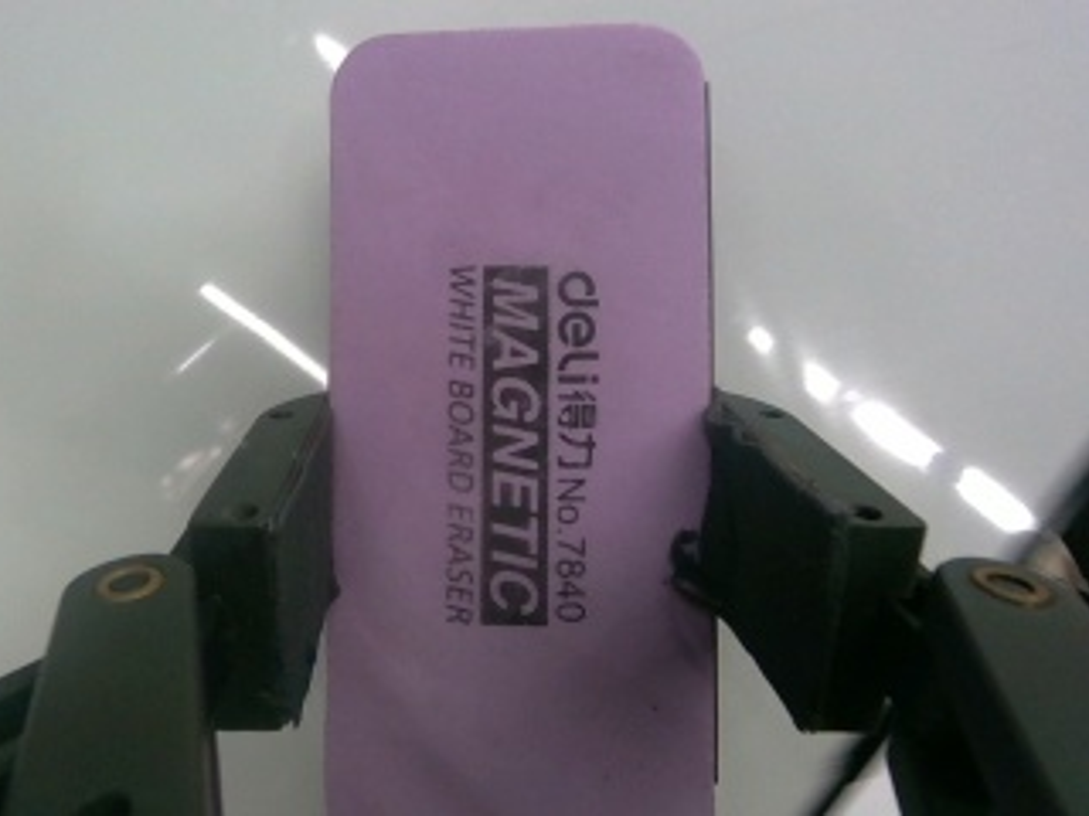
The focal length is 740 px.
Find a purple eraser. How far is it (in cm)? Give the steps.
Pixel: (518, 647)
Endpoints: (335, 421), (699, 421)
Apparent span = 699 - 335 = 364 px
Physical span ≈ 4.8 cm
Distance = focal length · physical span / apparent span = 740 · 4.8 / 364 = 9.8 cm
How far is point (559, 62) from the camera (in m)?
0.10
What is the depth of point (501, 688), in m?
0.10
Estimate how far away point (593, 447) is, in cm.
9.7
